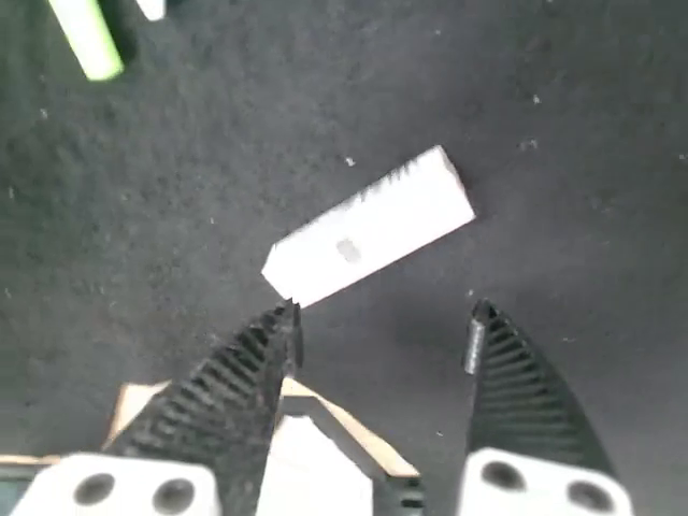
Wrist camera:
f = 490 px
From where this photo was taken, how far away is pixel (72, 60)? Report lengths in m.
0.127
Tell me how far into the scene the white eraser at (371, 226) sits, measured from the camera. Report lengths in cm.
13.2
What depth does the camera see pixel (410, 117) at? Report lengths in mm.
128
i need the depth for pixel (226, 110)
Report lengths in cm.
13.1
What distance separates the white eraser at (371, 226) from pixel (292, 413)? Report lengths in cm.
9.2
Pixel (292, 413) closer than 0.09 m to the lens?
No
